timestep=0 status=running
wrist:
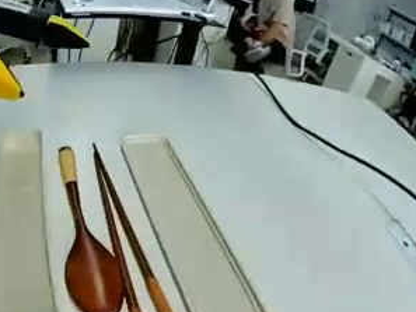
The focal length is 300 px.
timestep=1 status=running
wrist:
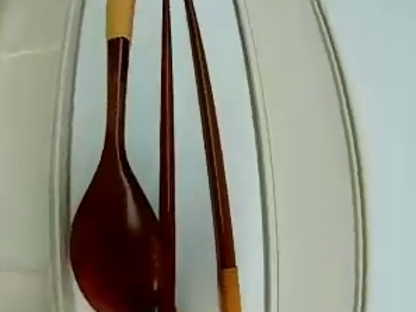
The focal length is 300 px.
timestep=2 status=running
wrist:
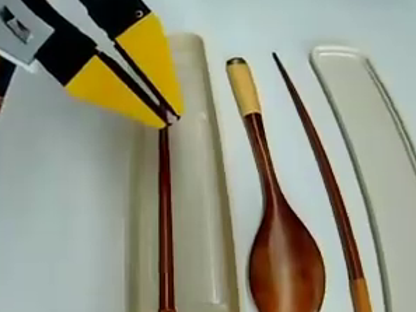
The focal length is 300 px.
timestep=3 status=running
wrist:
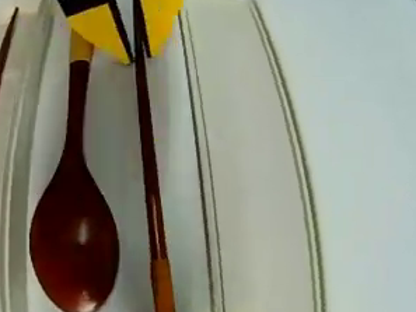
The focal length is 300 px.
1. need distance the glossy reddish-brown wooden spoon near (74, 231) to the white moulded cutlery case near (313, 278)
approximately 11.1 centimeters
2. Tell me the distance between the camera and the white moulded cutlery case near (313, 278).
approximately 12.9 centimeters
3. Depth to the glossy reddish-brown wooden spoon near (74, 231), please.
approximately 10.9 centimeters
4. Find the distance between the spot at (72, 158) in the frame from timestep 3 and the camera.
approximately 12.5 centimeters
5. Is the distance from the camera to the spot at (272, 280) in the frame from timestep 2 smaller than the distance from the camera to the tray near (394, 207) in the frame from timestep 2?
yes
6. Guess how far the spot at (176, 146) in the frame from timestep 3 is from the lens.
approximately 14.3 centimeters
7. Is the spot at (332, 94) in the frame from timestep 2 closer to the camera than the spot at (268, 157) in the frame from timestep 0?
yes
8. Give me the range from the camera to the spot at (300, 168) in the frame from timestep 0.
approximately 38.6 centimeters
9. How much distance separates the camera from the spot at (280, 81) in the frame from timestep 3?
approximately 16.7 centimeters
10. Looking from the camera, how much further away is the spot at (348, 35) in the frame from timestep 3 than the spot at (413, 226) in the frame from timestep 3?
approximately 5.1 centimeters
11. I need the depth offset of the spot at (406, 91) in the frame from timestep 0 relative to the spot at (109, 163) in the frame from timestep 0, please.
approximately 280.7 centimeters
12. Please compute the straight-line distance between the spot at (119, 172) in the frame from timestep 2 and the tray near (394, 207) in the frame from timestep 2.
approximately 17.0 centimeters
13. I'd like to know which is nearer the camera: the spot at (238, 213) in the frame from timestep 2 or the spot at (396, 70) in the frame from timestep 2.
the spot at (238, 213) in the frame from timestep 2
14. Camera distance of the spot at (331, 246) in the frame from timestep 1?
approximately 12.9 centimeters
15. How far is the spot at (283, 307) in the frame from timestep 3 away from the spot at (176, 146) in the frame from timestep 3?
approximately 9.2 centimeters
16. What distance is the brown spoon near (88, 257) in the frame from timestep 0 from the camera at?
approximately 18.5 centimeters
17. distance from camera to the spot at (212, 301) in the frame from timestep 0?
approximately 19.7 centimeters
